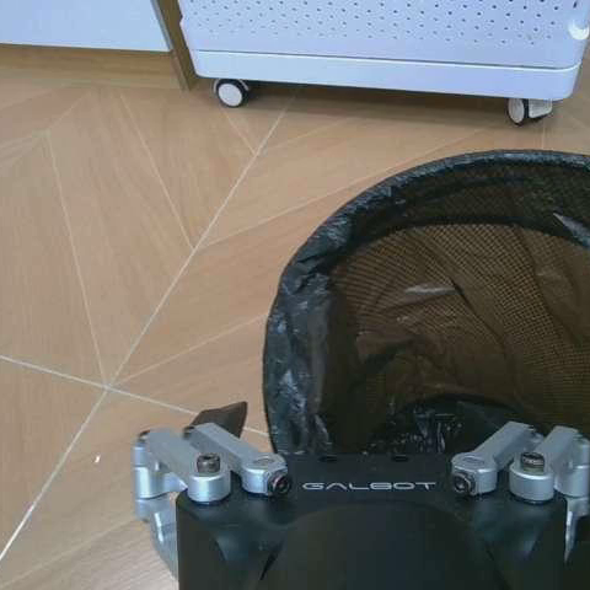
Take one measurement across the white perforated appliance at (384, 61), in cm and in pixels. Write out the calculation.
Real size ≈ 55.1 cm
Opposite edges: (194, 61), (580, 61)
Size in pixels = 580 - 194 = 386 px
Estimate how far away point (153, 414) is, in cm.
48.6
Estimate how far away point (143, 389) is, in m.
0.505
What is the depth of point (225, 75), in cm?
75.5
